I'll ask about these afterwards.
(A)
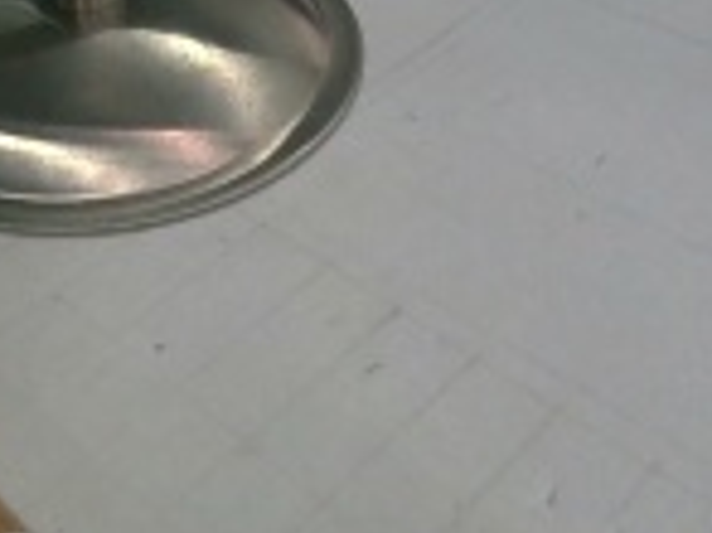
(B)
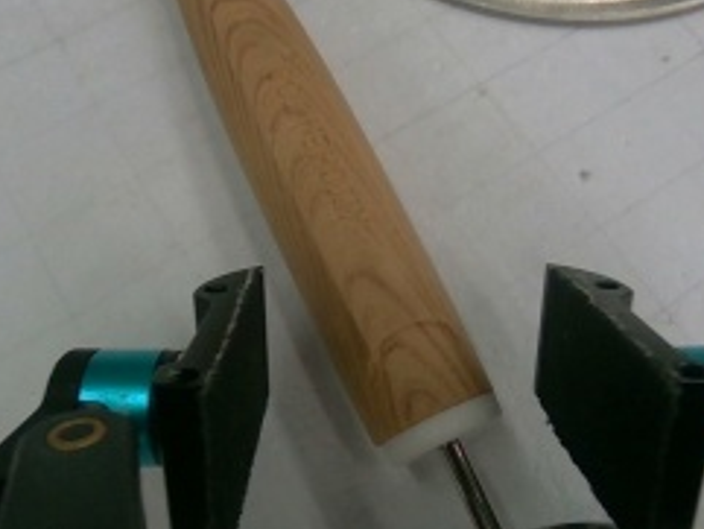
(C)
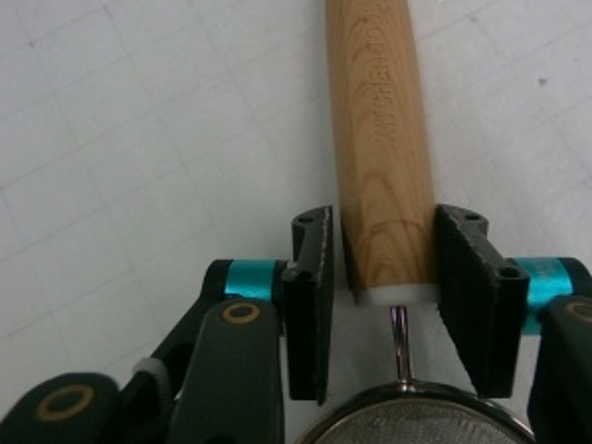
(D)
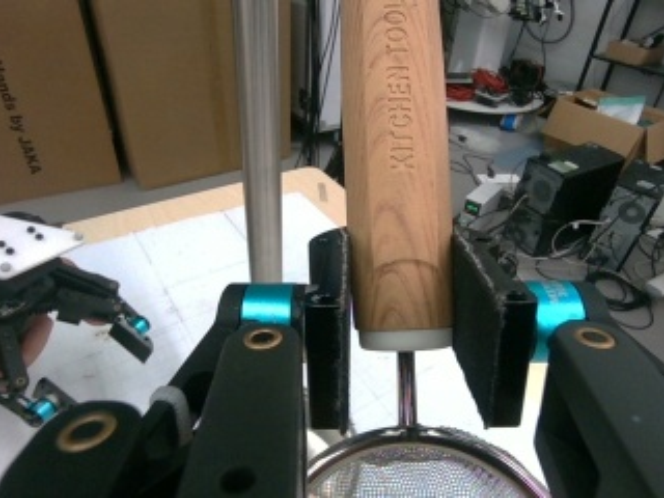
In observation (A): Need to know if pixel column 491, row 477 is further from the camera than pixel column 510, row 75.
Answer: No.
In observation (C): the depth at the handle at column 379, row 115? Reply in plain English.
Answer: The depth is 0.089 m.
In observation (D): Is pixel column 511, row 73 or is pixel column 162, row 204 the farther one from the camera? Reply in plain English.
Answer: My answer is pixel column 511, row 73.
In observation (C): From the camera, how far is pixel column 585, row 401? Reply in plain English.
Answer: It's 0.047 m away.
